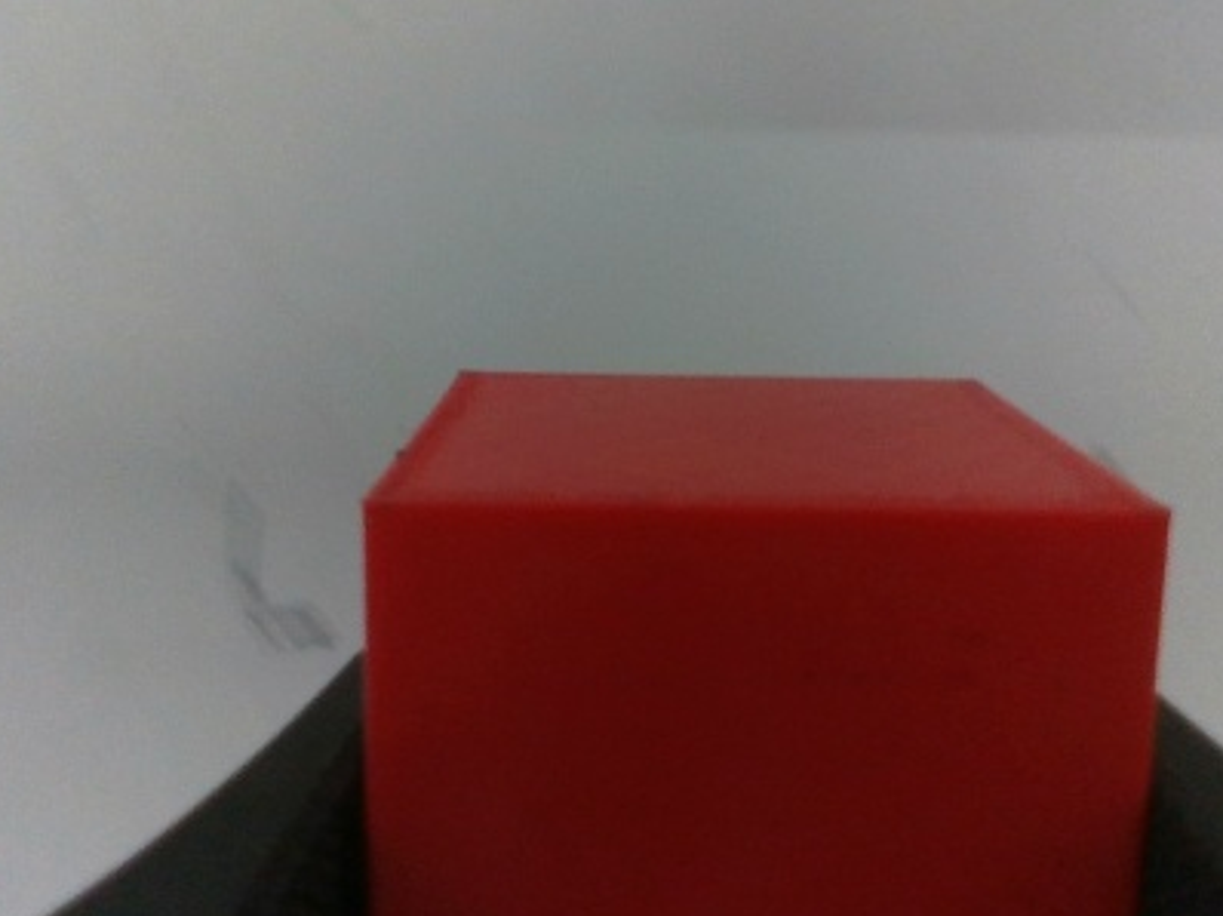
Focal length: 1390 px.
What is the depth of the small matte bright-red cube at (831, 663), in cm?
9.5
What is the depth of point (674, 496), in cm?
9.3
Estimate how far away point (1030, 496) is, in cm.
9.7
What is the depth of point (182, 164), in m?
0.240
